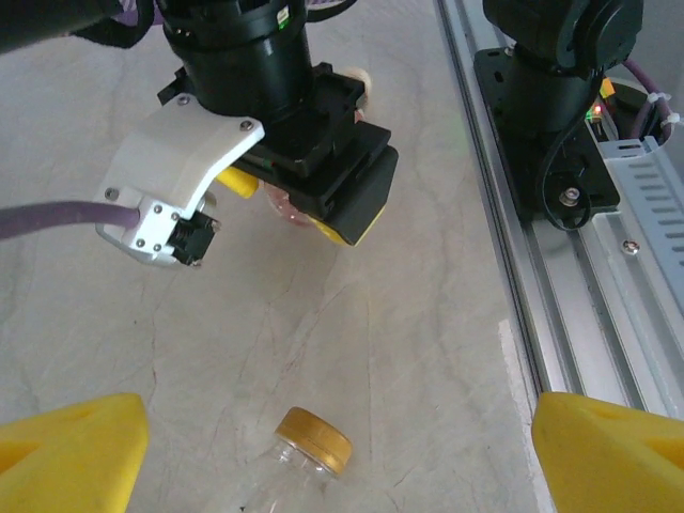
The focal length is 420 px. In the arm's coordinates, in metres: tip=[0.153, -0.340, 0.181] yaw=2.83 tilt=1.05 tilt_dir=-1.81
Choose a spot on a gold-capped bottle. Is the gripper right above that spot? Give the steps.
Gold-capped bottle: at (310, 444)
Where the gripper would land: (378, 488)
Error right in the picture ≈ -0.030 m
Error up in the picture ≈ 0.017 m
Picture right, in the arm's axes = (cos(yaw), sin(yaw)) = (cos(2.83), sin(2.83)) = (-0.952, 0.307)
Picture up, in the arm's axes = (-sin(yaw), cos(yaw)) = (-0.307, -0.952)
Move = error right × picture right + error up × picture up = -0.030 × (-0.952, 0.307) + 0.017 × (-0.307, -0.952) = (0.023, -0.025) m
New position = tip + move = (0.153, -0.340) + (0.023, -0.025) = (0.176, -0.365) m
Length of the move = √(0.023² + (-0.025)²) = 0.034 m
Lined up (within 0.02 m)? 0.034 ≥ 0.02, so no
